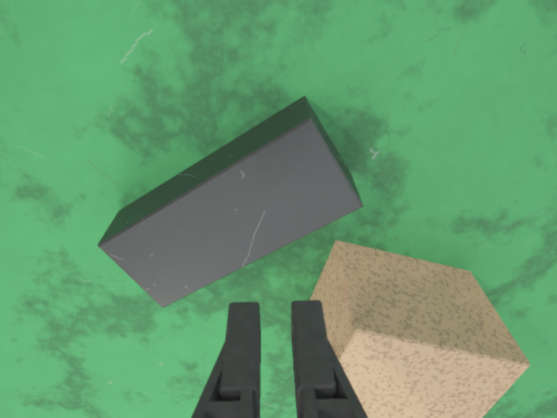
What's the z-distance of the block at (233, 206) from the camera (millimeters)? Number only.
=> 165
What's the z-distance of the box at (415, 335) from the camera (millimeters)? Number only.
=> 166
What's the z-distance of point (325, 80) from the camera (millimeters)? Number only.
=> 170
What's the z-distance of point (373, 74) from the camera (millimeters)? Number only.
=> 169
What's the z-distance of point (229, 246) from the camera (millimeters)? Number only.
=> 175
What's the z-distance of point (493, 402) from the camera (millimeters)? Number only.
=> 183
